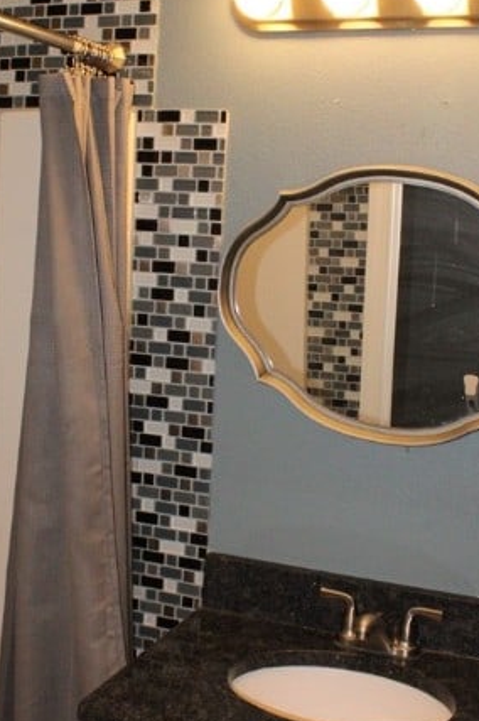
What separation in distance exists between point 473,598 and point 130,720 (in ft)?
2.20

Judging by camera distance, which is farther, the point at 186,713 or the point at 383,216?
the point at 383,216

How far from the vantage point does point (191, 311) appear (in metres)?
2.10

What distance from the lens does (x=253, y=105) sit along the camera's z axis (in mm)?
2014

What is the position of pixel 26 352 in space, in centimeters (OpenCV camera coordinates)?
(-45, -2, 227)

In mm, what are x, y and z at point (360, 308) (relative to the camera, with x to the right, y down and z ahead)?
(223, -97, 1976)

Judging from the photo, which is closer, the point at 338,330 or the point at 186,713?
the point at 186,713

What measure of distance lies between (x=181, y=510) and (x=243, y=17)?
3.16 ft

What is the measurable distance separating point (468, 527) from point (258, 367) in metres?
0.48

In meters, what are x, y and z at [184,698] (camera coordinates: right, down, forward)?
(-0.08, 0.52, 1.70)

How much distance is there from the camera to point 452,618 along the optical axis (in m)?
1.95

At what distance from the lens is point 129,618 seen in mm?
2094

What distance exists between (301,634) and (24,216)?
1.01m

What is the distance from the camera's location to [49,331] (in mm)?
1888

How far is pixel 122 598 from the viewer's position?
6.64 feet

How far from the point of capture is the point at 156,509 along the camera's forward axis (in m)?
2.16

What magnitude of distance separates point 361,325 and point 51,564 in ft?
2.34

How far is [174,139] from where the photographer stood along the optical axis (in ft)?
6.81

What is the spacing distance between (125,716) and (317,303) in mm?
807

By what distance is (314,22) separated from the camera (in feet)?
6.33
